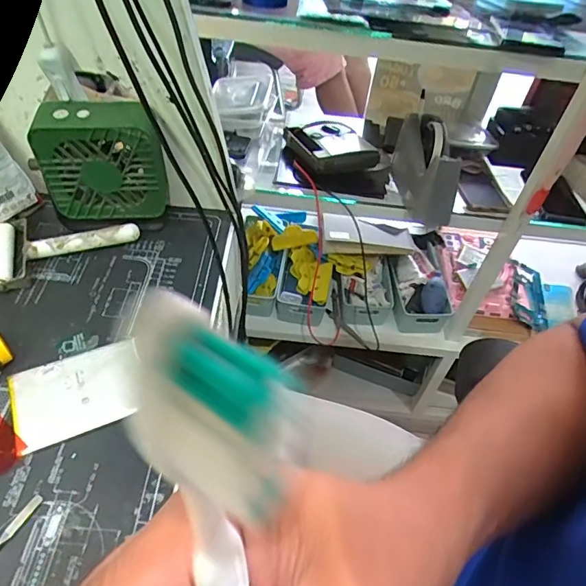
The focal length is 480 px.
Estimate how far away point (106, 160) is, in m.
0.397
